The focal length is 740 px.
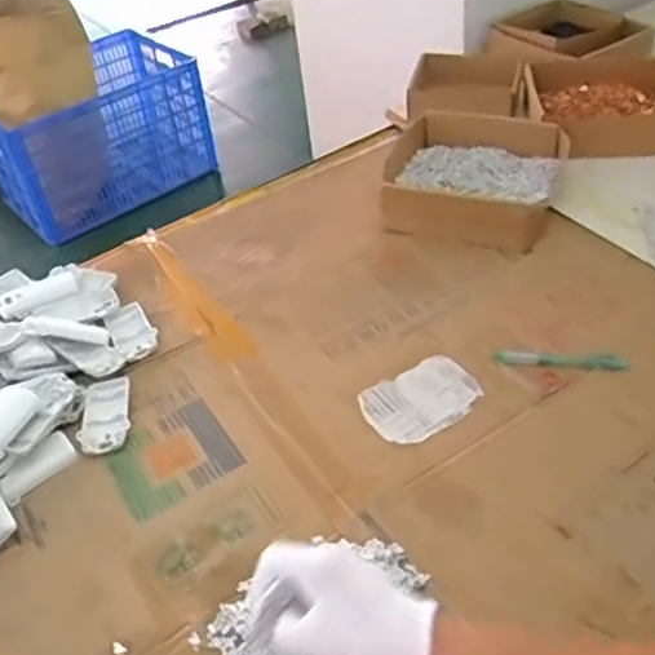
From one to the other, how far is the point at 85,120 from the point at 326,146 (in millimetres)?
730

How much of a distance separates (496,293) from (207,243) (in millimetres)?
368

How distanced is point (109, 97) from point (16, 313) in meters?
1.332

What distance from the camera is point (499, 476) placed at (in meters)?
0.655

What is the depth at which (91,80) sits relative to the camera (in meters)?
1.947

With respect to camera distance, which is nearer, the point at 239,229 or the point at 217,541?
the point at 217,541

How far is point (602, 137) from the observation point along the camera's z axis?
0.993m

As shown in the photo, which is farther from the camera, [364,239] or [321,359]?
[364,239]

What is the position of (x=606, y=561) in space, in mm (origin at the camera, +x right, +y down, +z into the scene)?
(220, 184, 599)

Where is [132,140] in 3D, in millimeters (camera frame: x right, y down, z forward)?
(-562, -540, 2094)

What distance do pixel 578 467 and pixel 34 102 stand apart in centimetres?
168.0

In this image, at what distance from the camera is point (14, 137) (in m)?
1.852

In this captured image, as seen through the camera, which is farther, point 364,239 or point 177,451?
point 364,239

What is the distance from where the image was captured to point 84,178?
2020 millimetres

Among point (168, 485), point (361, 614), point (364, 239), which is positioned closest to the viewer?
point (361, 614)

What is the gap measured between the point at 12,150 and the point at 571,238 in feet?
5.087

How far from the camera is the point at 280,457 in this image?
2.289 ft

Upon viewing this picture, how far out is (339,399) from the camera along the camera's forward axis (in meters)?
0.744

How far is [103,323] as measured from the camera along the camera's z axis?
33.18 inches

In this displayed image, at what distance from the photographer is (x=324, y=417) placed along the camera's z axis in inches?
28.64

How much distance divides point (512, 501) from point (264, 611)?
0.840 ft

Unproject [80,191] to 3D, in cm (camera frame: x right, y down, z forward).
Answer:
(-68.3, -37.7, 202.0)

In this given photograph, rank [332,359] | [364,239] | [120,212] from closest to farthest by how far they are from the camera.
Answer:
[332,359] < [364,239] < [120,212]
